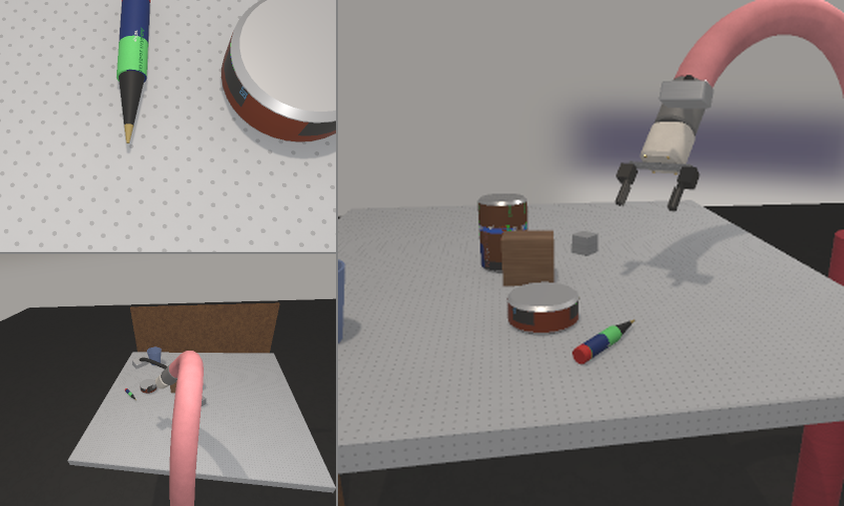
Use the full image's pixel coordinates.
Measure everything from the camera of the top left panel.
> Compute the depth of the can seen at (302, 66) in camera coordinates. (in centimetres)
25.9 centimetres
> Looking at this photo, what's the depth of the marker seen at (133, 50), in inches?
10.8 inches
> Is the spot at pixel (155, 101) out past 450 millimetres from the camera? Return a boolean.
false
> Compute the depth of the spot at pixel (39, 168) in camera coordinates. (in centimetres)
25.7 centimetres
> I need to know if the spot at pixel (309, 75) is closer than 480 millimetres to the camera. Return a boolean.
true
